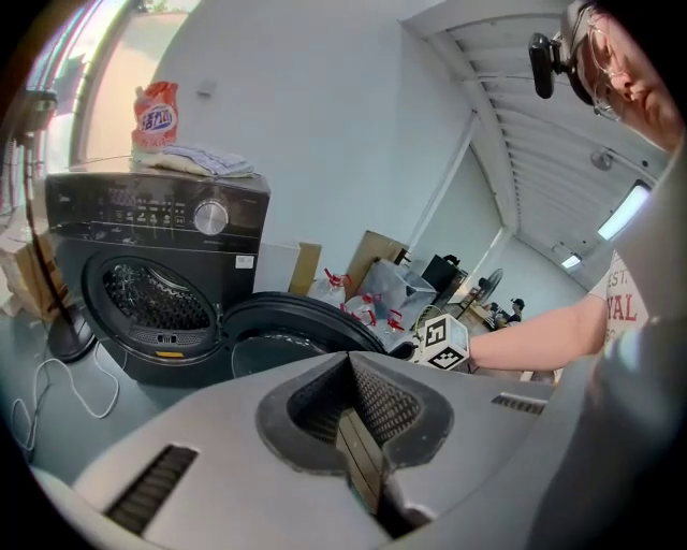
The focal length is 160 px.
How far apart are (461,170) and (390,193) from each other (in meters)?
1.274

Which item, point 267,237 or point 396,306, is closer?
point 267,237

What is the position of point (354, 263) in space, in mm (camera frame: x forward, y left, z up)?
(1477, -95, 95)

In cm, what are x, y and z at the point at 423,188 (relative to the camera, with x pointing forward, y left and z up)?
(133.7, -74.4, 80.7)

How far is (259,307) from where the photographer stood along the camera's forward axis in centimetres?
30.2

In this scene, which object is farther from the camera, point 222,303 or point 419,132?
point 419,132

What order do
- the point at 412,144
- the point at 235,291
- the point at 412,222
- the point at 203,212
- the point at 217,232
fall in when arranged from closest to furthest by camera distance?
1. the point at 203,212
2. the point at 217,232
3. the point at 235,291
4. the point at 412,144
5. the point at 412,222

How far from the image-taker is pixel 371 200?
1.191 m

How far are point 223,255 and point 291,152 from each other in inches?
32.15

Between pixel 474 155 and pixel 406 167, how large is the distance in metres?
1.451

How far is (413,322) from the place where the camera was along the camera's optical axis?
4.450 ft

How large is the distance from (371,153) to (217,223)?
3.674ft

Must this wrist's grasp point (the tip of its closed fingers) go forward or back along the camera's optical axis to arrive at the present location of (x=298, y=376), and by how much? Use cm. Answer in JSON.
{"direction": "back", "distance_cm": 3.4}

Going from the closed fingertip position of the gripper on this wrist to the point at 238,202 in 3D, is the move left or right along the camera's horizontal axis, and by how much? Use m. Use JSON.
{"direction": "left", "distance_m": 0.204}

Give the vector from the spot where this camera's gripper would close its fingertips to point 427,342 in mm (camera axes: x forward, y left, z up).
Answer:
(162, -149, -75)

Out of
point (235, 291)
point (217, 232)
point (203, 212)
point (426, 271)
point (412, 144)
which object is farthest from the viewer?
point (426, 271)

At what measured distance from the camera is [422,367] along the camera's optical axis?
0.082 meters

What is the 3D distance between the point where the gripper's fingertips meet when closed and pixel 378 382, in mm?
35

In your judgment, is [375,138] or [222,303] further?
[375,138]

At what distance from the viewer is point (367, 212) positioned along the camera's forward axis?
4.063 feet

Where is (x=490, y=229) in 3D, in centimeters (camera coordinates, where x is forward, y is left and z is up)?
(284.2, -325.7, 100.2)

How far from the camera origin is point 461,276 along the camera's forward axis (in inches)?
71.12

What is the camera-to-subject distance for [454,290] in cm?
194.1

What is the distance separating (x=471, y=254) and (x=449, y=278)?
6.239 feet

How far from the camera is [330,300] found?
0.973 m

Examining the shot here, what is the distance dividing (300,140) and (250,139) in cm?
27.3

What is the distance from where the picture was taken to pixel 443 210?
1771 millimetres
